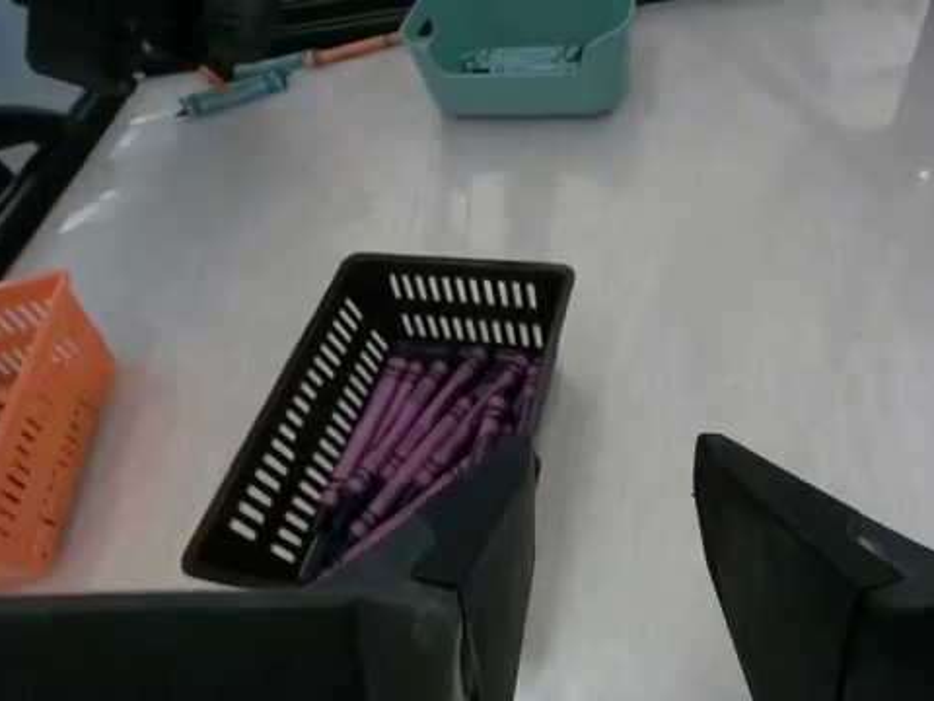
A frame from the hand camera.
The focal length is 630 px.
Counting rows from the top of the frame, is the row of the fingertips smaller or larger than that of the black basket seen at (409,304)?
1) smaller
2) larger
2)
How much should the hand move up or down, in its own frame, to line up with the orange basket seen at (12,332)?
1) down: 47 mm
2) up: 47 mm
1)
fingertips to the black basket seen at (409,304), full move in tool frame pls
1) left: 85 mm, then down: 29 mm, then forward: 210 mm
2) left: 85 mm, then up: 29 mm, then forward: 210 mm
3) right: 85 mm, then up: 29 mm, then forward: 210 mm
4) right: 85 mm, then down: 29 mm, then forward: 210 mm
1)
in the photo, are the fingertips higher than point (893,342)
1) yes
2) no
2)
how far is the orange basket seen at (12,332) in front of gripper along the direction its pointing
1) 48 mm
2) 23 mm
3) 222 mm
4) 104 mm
3)
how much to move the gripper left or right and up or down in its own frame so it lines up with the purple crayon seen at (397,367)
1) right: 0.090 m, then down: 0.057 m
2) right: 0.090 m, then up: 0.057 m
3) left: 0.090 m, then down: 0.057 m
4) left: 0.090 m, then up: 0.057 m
3)
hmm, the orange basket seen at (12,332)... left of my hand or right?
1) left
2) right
1)
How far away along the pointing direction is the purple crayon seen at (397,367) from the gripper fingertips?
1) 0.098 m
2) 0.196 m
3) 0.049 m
2)
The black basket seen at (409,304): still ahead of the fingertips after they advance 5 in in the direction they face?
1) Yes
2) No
1)
